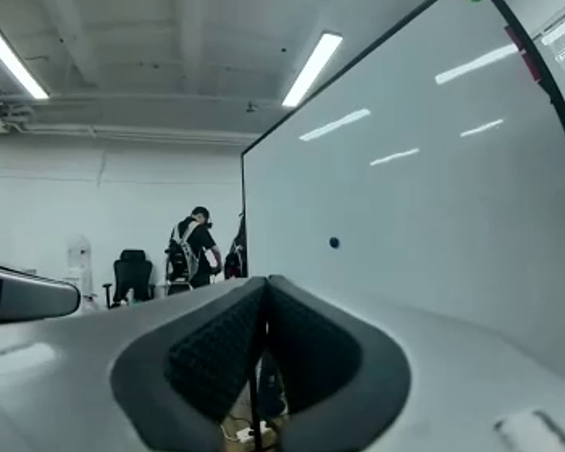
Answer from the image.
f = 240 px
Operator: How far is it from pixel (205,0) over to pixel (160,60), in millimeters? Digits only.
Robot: 1182
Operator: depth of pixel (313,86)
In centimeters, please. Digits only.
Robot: 296.0
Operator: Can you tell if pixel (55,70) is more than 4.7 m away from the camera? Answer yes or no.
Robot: no
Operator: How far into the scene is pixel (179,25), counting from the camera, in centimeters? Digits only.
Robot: 202.2
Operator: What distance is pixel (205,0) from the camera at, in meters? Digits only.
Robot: 1.835
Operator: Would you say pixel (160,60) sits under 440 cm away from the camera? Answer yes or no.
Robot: yes
